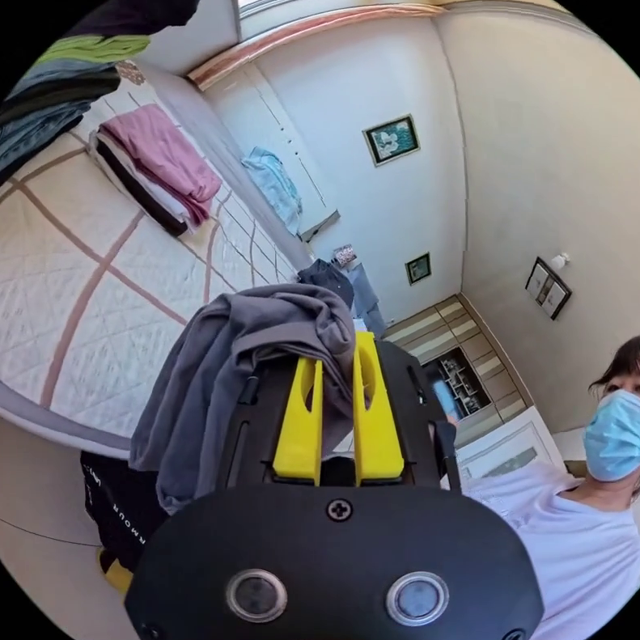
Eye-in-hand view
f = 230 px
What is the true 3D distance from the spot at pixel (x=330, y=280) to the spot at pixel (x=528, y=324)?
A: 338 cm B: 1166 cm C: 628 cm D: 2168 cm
A
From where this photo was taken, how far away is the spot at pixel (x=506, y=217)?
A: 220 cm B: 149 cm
A
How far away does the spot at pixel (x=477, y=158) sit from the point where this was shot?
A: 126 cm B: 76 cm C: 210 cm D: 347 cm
C
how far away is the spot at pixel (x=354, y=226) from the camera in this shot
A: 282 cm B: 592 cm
A
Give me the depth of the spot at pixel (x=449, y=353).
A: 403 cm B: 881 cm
A
